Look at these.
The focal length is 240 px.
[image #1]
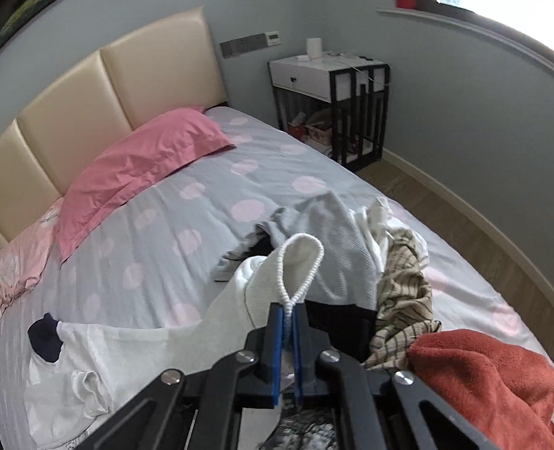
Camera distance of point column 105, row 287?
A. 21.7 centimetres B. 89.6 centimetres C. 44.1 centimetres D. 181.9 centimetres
C

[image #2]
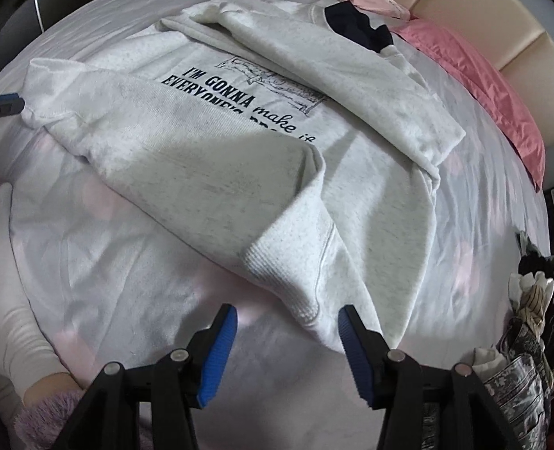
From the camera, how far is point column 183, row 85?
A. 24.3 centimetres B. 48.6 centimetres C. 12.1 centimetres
A

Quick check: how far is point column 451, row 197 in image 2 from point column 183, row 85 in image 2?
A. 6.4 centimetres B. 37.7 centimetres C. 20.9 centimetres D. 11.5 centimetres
B

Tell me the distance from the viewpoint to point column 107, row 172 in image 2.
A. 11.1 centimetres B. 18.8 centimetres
B

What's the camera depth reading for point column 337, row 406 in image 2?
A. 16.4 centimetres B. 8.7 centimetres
A

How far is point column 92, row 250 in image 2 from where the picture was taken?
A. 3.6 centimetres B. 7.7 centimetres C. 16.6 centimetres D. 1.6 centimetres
C

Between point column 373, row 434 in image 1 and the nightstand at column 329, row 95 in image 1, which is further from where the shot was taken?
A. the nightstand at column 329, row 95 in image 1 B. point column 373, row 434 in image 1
A

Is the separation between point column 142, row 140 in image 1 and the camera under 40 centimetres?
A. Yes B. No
B

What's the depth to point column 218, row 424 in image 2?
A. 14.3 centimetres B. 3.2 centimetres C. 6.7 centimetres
A

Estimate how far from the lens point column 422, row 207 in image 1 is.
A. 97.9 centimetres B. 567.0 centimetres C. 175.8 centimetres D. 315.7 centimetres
A

